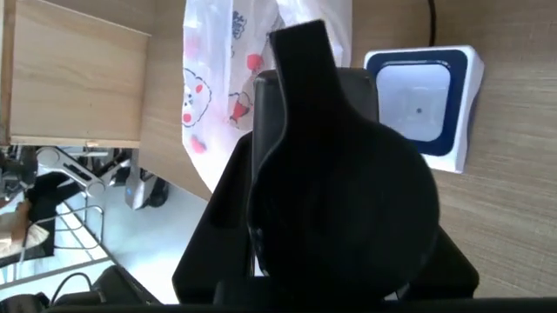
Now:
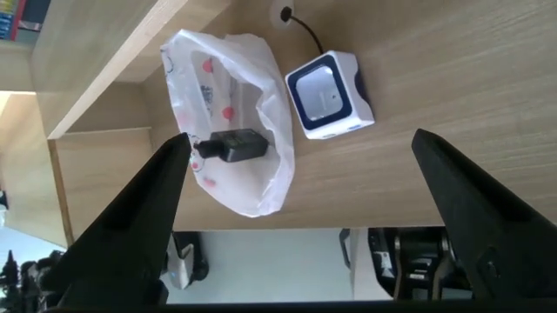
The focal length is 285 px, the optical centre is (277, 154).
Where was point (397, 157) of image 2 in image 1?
[471, 236]
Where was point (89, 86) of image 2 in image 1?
out of view
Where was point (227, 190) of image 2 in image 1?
[217, 164]
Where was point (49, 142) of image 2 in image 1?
[7, 0]
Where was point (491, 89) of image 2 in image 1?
out of view
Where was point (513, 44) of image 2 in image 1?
out of view
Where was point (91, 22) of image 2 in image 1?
out of view
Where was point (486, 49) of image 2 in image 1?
out of view
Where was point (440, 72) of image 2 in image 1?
out of view
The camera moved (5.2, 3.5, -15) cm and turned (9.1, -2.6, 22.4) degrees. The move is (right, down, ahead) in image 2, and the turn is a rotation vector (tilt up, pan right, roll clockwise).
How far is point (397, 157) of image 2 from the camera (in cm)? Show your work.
Match in image 1: (471, 236)
Lens distortion: small
With the camera's turn undone = (471, 236) rotated by (-9.1, 2.6, -22.4) degrees = (526, 199)
Parallax in x = 526 - 397 = 129 px
Pixels from centre = 526 - 277 = 249 px
Depth = (focal length * move right - pixels from centre * move ahead) / parallax = (285 * 5.2 - 249 * (-15)) / 129 = (1482 - (-3735)) / 129 = 5217 / 129 = 40.4 cm
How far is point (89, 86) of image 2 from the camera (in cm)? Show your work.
Match in image 1: out of view, so can't triangulate
Depth by eye: about 43.9 cm
